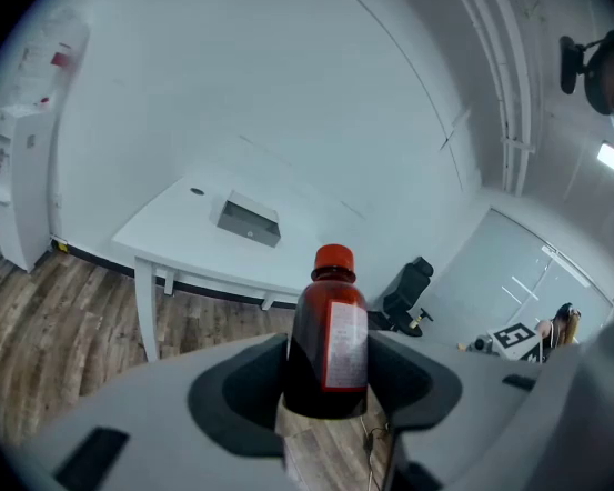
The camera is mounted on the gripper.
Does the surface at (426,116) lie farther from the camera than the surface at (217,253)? yes
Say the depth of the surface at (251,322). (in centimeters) 115.2 cm
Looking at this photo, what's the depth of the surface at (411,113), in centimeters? 82.9 cm
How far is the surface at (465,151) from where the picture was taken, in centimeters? 113.6 cm
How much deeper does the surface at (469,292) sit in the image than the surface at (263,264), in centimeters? 91.4 cm
